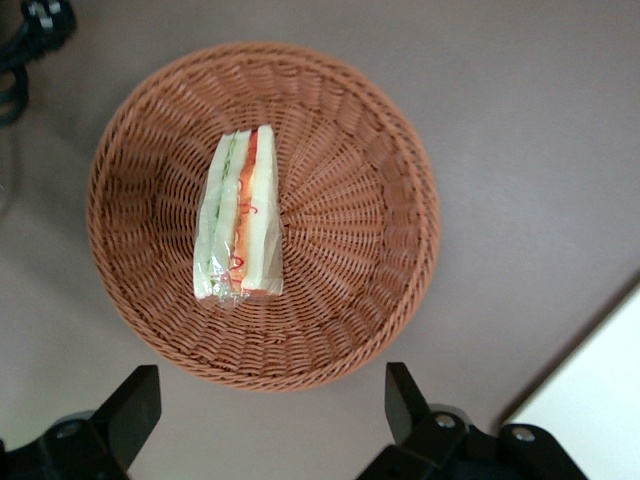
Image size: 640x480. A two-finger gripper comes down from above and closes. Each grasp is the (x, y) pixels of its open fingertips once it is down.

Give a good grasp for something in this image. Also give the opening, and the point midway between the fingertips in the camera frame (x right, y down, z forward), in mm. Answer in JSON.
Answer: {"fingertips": [[188, 242], [278, 245]], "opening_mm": 68, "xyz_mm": [-66, -1, 285]}

